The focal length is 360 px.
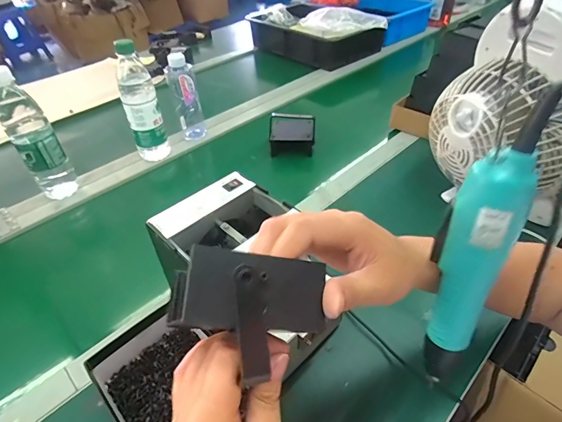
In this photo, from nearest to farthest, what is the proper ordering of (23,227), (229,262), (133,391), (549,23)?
(229,262) < (133,391) < (549,23) < (23,227)

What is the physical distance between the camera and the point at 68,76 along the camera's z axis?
1.013 metres

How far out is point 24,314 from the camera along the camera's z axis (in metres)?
0.745

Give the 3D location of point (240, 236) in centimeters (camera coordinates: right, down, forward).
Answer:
(-4.3, 2.7, 38.3)

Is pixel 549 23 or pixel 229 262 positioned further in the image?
pixel 549 23

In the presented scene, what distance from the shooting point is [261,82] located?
131.7cm

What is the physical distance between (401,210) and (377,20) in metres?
0.668

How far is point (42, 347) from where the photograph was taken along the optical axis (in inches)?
30.88

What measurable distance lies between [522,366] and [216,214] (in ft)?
1.829

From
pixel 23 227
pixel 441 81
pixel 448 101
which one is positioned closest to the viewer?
pixel 448 101

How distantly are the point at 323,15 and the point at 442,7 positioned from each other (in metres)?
0.527

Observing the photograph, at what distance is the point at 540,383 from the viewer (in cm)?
64.3

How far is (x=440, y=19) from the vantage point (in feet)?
4.494

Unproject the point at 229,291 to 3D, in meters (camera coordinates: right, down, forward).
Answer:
(-0.026, 0.042, 0.187)

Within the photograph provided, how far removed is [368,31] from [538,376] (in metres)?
0.933

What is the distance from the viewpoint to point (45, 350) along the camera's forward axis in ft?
2.594

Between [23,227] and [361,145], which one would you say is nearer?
[23,227]

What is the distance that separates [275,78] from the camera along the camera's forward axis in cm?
128.3

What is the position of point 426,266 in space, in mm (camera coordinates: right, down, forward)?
(107, 41, 267)

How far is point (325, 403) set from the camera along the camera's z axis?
1.443ft

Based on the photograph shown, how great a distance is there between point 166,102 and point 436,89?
1.829 ft

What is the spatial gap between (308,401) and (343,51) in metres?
0.985

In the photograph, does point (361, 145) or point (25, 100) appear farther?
point (361, 145)
